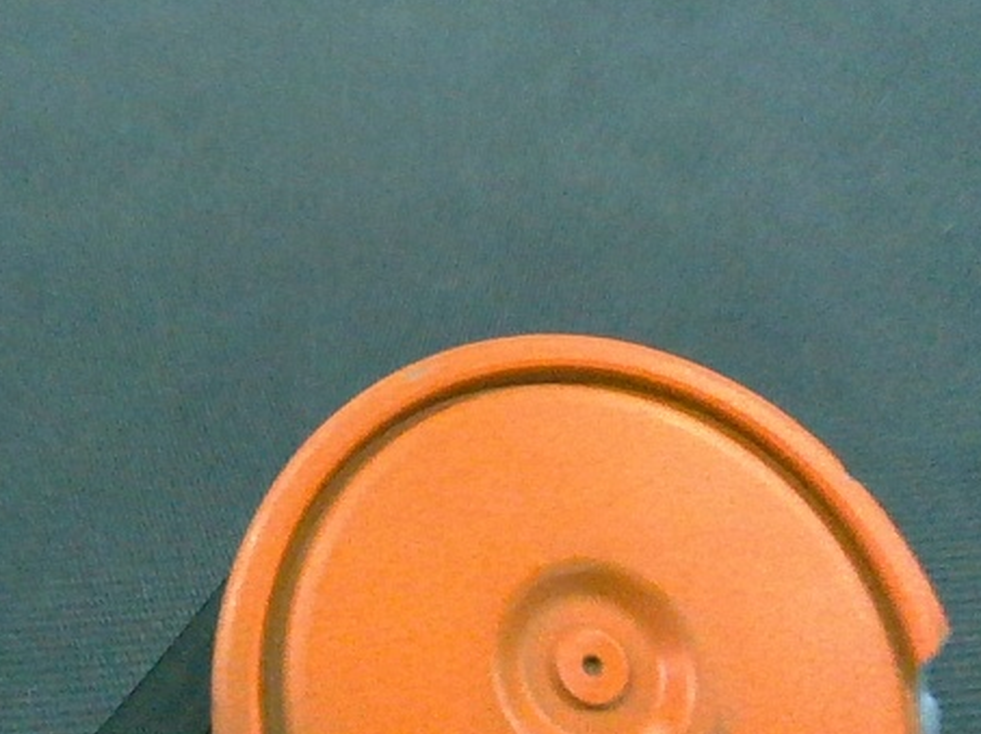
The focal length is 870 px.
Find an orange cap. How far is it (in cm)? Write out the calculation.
Pixel: (561, 598)
Edges: (226, 594), (932, 594)
Apparent size = 932 − 226 = 706 px
Real size ≈ 5.1 cm
Depth = focal length × real size ÷ apparent size = 870 × 5.1 ÷ 706 = 6.3 cm
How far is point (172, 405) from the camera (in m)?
0.243
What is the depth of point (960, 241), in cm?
27.7
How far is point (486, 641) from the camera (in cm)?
6.1
